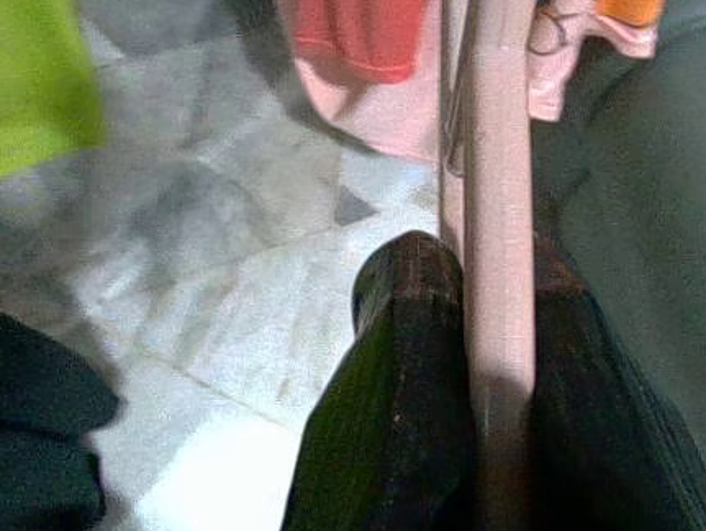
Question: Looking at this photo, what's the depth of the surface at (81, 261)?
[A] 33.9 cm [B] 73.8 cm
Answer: [B] 73.8 cm

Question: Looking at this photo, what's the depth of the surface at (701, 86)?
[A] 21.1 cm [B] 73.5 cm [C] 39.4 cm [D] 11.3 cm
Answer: [C] 39.4 cm

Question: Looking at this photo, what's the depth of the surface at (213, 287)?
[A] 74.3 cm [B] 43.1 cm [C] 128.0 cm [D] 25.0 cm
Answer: [A] 74.3 cm

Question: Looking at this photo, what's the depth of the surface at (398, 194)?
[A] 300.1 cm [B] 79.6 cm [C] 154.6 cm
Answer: [B] 79.6 cm

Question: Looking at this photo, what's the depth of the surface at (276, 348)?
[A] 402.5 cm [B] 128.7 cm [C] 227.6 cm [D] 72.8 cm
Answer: [D] 72.8 cm

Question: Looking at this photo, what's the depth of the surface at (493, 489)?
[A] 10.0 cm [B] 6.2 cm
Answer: [B] 6.2 cm

